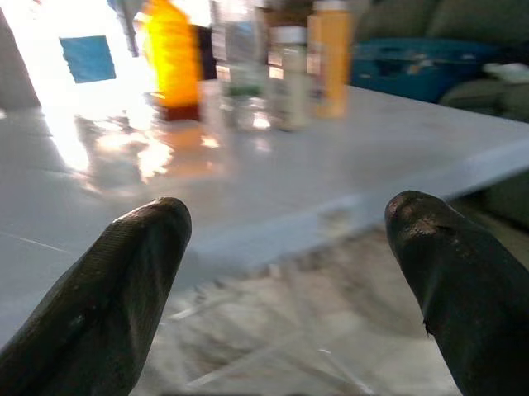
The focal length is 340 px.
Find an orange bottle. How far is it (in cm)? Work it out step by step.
Pixel: (171, 45)
Endpoints: (150, 62), (198, 56)
Apparent size = sqrt((198 - 150)^2 + (62 - 56)^2) = 48 px
True size: about 5.9 cm
Depth = focal length * true size / apparent size = 340 * 5.9 / 48 = 41.8 cm
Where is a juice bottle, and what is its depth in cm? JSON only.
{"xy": [329, 53], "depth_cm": 49.6}
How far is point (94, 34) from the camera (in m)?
0.375
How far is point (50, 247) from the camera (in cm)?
24.3
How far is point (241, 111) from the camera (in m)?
0.484
